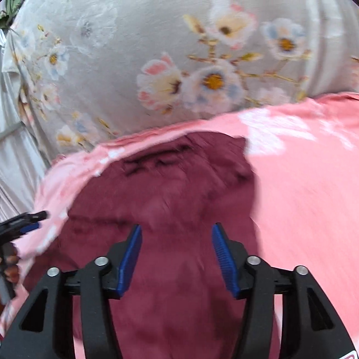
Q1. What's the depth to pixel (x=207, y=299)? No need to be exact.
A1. 15 cm

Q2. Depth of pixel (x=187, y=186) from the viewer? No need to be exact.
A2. 34 cm

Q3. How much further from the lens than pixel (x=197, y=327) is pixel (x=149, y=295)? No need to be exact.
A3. 4 cm

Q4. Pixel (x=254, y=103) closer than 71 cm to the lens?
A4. yes

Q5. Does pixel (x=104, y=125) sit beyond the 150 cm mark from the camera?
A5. no

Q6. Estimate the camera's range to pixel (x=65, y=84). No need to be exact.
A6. 51 cm

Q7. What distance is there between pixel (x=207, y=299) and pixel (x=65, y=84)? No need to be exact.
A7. 82 cm

